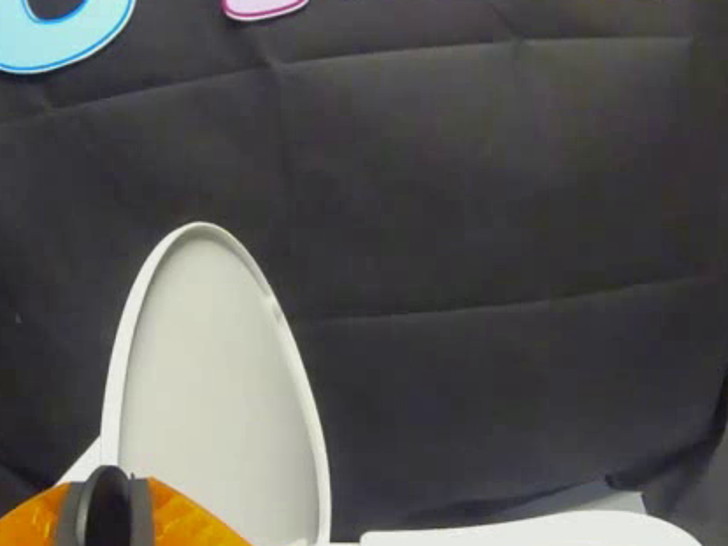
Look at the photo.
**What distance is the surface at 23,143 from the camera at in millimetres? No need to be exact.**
The range from the camera to the surface at 23,143 is 700 millimetres.

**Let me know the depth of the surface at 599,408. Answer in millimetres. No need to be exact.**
The camera's distance to the surface at 599,408 comes out to 890 millimetres.

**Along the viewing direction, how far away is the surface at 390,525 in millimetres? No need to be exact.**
From the look of it, the surface at 390,525 is 950 millimetres from the camera.

